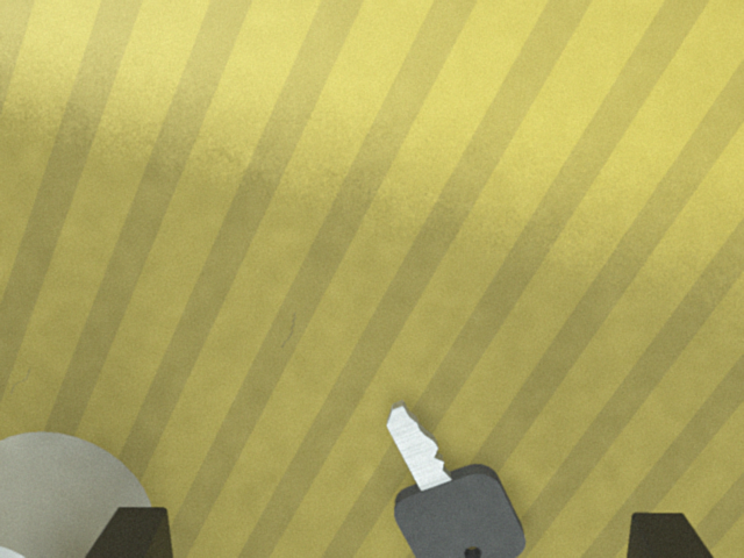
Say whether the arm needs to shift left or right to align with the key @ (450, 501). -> right
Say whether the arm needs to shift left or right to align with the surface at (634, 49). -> right
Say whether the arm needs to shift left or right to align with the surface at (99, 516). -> left
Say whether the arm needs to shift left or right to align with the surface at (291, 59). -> left
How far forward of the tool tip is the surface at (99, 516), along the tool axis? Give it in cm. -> The surface at (99, 516) is 1.0 cm ahead.
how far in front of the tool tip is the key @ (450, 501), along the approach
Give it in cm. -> 2.1 cm or so.
